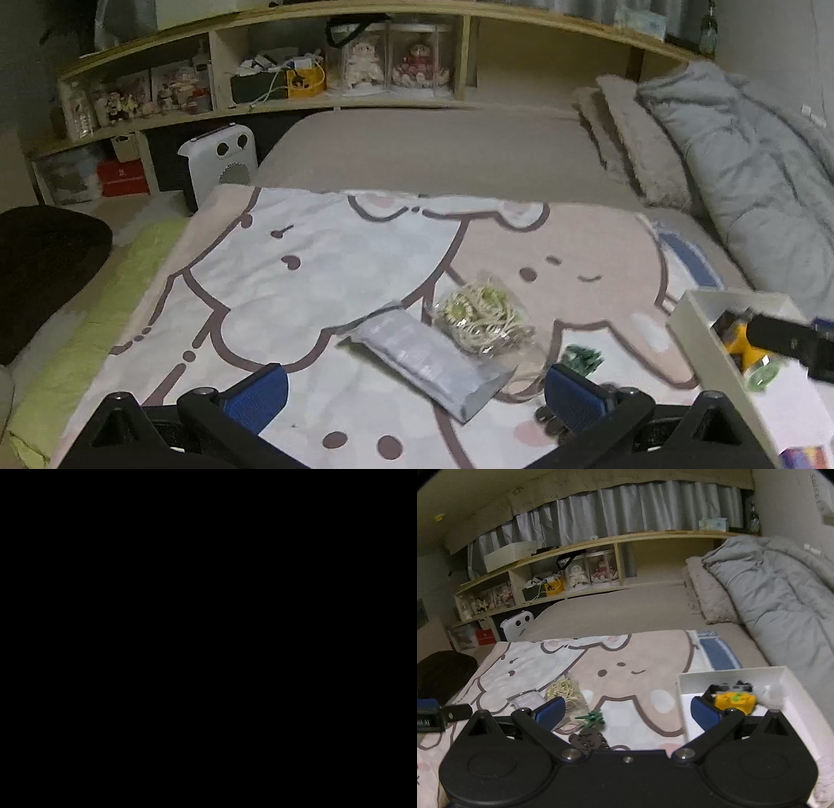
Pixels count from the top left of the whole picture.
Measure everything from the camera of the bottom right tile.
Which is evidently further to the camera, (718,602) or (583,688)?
(718,602)

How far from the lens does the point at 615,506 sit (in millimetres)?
1032

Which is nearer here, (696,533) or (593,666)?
(593,666)

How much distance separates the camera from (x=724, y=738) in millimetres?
63

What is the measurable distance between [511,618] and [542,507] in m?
0.866

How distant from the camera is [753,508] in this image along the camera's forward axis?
2.702 ft

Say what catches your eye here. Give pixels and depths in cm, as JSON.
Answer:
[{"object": "white box", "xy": [787, 678], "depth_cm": 32.2}, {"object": "yellow toy", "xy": [735, 700], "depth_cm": 26.9}]

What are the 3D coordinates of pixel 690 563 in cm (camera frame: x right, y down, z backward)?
(28.3, -40.6, -81.7)

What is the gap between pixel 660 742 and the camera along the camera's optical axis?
0.291 metres

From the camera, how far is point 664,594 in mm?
917

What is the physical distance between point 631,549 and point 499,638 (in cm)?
118.1

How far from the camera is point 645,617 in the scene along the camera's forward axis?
73.6 centimetres

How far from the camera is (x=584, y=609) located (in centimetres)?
87.3

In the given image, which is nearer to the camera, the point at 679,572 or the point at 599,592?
the point at 599,592

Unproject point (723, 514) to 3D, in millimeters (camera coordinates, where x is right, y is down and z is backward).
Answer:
(641, -931, -975)

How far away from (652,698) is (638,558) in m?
1.067

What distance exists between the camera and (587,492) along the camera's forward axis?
3.193 feet

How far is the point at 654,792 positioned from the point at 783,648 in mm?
489
